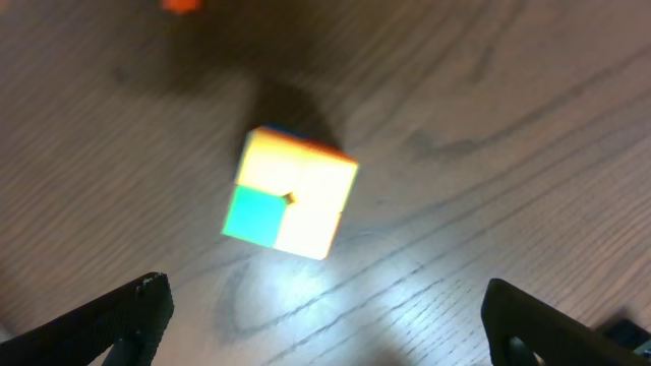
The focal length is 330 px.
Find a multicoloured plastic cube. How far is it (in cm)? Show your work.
Location: (295, 178)
Edge pixels: (236, 177), (342, 210)
Size in the image = √((342 - 236)² + (210 - 177)²) = 111 px
Real size ≈ 5.0 cm
Distance from the camera = focal length × real size / size in the image = 330 × 5.0 / 111 = 14.9 cm
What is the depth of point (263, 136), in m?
0.14
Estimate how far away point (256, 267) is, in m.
0.21
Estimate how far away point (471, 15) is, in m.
0.18
